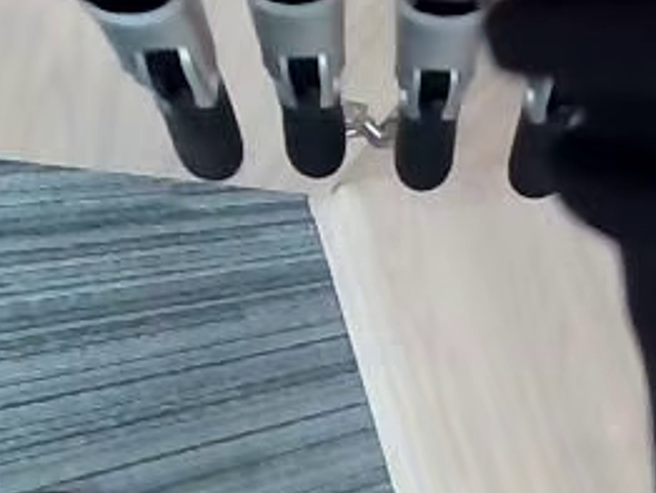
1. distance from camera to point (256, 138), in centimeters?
54.2 cm
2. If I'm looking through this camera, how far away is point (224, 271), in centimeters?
64.2 cm
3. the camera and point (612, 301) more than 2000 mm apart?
no
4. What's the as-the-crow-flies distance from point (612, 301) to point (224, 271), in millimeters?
359 mm
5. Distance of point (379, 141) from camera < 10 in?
no
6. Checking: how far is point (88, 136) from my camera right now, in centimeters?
52.6 cm
